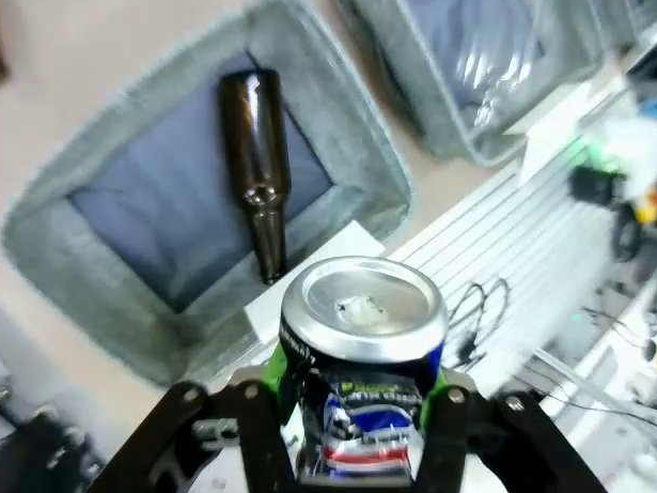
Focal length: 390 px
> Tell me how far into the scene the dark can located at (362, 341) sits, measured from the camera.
Approximately 109 mm
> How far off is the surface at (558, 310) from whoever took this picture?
Approximately 772 mm
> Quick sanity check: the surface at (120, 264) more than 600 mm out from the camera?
No
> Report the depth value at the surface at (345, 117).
Approximately 326 mm
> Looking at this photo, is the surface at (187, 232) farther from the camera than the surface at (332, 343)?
Yes
